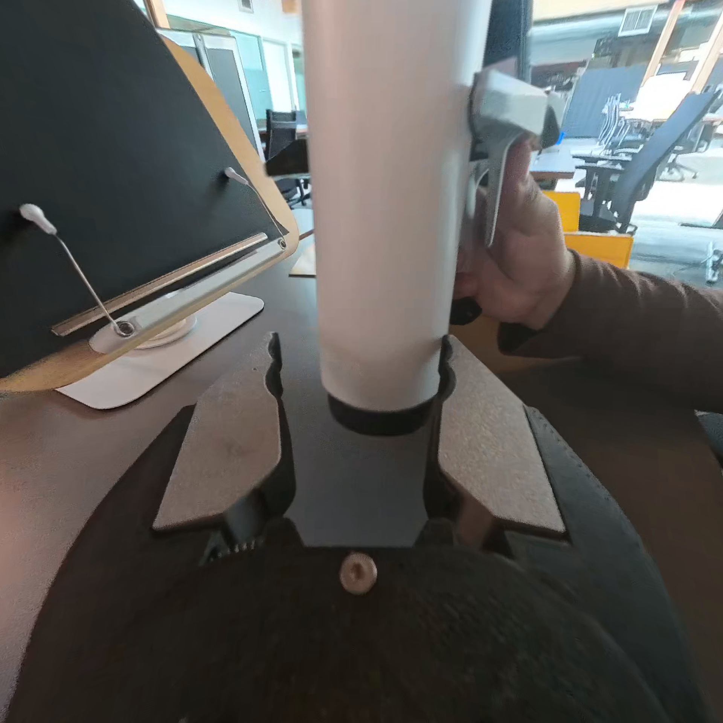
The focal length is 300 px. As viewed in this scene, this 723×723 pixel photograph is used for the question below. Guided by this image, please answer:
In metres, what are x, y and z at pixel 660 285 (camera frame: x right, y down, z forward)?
(0.227, -0.057, 0.230)

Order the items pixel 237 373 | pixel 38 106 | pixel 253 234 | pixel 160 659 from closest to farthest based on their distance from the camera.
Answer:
pixel 160 659 → pixel 237 373 → pixel 38 106 → pixel 253 234

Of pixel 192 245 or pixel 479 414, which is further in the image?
pixel 192 245

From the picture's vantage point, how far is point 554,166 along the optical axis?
1414 mm

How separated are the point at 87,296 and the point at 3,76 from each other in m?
0.154

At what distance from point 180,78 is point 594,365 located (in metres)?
0.508

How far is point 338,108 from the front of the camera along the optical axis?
0.101 meters

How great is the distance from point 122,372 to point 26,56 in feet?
0.816

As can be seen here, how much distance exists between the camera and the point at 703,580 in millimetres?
164

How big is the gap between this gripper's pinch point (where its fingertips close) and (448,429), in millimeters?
81

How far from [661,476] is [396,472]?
183 millimetres

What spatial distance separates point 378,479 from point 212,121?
401mm

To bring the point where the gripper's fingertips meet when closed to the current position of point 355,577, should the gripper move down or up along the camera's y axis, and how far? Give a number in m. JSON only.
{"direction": "down", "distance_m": 0.052}

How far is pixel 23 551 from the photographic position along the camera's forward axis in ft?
0.614

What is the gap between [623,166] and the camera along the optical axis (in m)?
1.937

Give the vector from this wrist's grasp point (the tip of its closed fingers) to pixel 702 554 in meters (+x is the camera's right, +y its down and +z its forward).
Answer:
(0.196, 0.125, 0.021)

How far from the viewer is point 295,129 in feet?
8.266

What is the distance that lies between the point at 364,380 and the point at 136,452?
0.214m

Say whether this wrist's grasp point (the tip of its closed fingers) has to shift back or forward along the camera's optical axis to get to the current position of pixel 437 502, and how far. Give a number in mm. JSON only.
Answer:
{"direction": "back", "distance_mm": 79}

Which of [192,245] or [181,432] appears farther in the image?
[192,245]

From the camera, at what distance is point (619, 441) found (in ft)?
0.769

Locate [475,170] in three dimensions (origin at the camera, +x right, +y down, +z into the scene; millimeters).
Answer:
(74, -124, 196)

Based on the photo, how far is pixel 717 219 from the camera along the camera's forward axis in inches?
112.52

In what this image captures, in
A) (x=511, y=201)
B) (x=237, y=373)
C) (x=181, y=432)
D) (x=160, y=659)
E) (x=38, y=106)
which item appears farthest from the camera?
(x=38, y=106)

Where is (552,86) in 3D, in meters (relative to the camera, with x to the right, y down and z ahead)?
(1.364, -1.965, 2.170)

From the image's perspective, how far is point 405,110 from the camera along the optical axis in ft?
0.320

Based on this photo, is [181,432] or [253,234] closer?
[181,432]
